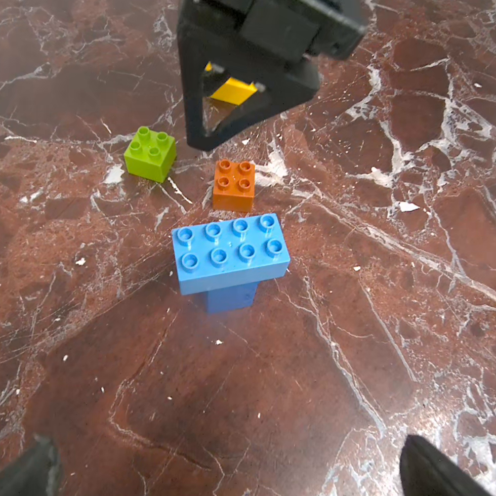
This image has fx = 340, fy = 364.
> The green brick at (x=151, y=152) within 40 cm of the fingers' ends? Return a boolean.
true
> How far ahead of the fingertips is the orange brick at (x=232, y=175), measured along the gripper's pointing direction?
~20.5 cm
> How far must the end effector travel sideways and vertically to aim directly at the orange brick at (x=232, y=175)?
right: 0.2 cm and up: 2.3 cm
